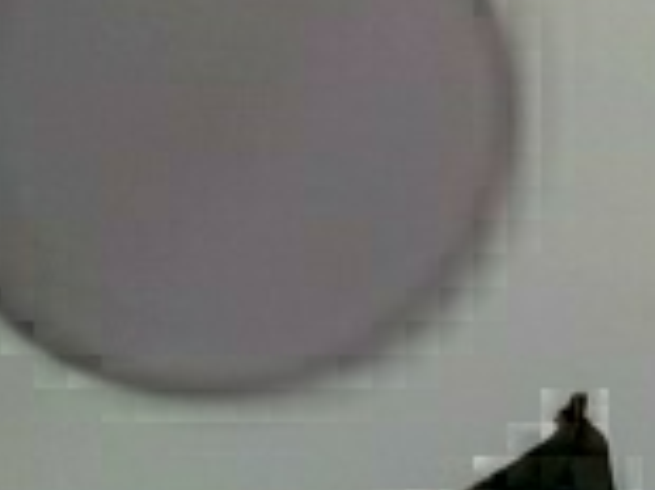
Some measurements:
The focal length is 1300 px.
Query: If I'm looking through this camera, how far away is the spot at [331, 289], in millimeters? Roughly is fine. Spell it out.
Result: five hundred fifty-five millimetres
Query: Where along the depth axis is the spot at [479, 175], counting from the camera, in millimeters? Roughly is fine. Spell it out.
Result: five hundred fifty millimetres
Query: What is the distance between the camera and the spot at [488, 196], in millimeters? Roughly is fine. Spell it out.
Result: five hundred forty-nine millimetres
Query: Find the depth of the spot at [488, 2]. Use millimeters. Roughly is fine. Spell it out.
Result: five hundred fifty-two millimetres
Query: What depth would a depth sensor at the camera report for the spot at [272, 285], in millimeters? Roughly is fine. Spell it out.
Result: five hundred fifty-seven millimetres
